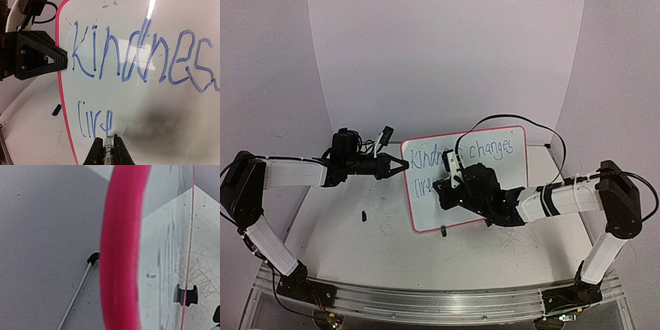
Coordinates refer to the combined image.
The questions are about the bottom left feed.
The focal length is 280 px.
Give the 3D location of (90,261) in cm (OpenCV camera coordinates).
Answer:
(-2.7, 2.0, 39.7)

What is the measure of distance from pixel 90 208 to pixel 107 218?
432 mm

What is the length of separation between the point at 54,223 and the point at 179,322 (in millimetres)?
235

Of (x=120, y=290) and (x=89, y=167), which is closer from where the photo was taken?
(x=120, y=290)

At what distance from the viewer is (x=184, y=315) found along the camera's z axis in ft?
1.31

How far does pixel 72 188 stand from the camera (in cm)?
48.9

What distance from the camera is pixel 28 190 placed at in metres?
0.44

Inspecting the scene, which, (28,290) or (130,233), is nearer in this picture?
(130,233)

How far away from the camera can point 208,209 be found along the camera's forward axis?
64.8cm

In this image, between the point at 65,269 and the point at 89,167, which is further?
the point at 89,167

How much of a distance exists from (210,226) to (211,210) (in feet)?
0.23

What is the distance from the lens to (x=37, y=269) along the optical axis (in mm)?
355

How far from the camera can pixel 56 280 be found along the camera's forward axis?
355mm

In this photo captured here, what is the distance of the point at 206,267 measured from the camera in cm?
49.7

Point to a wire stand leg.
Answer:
(71,303)

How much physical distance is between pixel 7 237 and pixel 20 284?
74 millimetres

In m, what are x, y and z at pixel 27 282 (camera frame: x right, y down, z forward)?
(-0.102, 0.044, 0.337)

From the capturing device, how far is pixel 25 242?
1.225 feet
